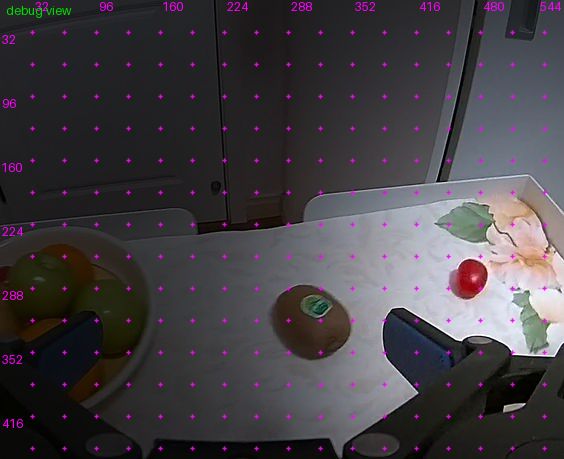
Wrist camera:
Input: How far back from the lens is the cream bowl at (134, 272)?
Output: 363 millimeters
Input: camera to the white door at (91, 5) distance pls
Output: 995 millimeters
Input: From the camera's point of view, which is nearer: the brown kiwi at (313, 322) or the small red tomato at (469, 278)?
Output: the brown kiwi
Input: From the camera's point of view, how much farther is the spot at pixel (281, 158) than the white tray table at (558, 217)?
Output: 1023 millimeters
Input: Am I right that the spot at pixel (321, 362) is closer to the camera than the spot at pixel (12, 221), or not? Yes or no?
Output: yes
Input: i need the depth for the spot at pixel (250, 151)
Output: 1408 millimeters
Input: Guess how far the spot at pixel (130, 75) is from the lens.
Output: 1152 millimeters
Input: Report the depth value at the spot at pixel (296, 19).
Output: 1031 millimeters
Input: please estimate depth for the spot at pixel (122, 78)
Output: 1151 millimeters
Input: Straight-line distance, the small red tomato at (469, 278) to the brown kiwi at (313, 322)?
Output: 155 millimeters
